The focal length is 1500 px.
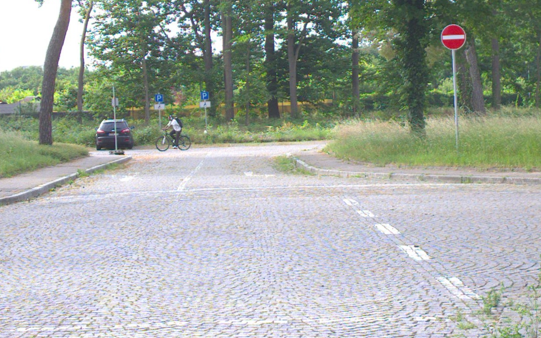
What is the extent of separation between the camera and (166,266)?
14.6 m

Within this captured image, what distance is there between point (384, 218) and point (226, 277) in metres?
7.01

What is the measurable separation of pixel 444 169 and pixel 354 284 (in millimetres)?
22321

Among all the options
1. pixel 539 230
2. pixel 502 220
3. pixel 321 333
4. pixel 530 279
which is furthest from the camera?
pixel 502 220

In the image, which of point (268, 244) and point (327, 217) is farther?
point (327, 217)

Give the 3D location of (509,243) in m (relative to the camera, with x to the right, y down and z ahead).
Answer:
(2.58, 0.80, 16.27)

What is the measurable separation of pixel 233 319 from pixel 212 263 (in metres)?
4.00

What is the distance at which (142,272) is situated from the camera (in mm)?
14176

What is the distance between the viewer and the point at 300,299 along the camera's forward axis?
11.9 metres

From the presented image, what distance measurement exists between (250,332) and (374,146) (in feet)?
113

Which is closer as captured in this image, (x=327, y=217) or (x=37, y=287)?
(x=37, y=287)

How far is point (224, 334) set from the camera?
10.3 meters

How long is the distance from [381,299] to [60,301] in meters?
2.61

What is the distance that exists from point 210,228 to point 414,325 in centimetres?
889

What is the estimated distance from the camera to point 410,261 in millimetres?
14716

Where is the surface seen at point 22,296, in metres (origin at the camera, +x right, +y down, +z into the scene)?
(-2.08, 1.06, 12.55)

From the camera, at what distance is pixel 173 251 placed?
16.0 meters

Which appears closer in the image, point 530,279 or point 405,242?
point 530,279

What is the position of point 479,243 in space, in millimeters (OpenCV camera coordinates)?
(2272, 799, 16363)

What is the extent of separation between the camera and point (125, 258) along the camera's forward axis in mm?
15530

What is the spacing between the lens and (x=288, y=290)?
41.1ft

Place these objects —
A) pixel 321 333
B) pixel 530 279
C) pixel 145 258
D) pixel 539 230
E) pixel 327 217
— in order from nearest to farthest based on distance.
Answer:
pixel 321 333 < pixel 530 279 < pixel 145 258 < pixel 539 230 < pixel 327 217

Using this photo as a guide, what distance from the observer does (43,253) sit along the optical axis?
1654cm
